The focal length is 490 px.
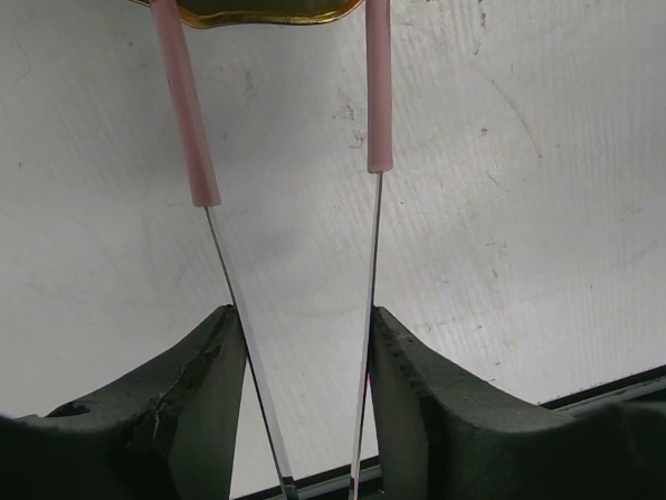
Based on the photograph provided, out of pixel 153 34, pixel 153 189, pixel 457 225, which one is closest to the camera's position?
pixel 153 34

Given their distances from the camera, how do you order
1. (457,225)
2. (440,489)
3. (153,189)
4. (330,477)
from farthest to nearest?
(330,477)
(457,225)
(153,189)
(440,489)

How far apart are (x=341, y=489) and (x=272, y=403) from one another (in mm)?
87

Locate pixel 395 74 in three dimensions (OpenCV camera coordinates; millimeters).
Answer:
(25, -71, 199)

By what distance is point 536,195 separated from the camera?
23.1cm

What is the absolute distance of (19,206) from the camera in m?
0.204

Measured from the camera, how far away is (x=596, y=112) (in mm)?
217

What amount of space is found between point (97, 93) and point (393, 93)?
4.71 inches

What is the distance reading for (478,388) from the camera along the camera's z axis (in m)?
0.087

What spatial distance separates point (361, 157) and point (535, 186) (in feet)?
0.275

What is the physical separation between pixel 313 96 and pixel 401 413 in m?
0.144

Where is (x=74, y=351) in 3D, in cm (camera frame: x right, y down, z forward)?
(-13.2, 5.2, 23.9)

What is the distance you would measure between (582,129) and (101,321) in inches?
9.54

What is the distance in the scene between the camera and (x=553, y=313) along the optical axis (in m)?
0.263

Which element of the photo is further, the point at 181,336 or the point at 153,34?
the point at 181,336

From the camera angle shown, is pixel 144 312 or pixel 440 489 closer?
pixel 440 489

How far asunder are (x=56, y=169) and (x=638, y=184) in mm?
264

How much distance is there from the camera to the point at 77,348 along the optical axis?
0.238m

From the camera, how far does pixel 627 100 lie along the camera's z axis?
21.6 centimetres

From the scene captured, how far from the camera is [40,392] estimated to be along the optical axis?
0.247 meters

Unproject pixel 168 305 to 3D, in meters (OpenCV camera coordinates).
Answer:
(-0.081, 0.027, 0.234)

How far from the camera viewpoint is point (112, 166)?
20.2 centimetres

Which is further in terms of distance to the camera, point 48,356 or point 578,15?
point 48,356
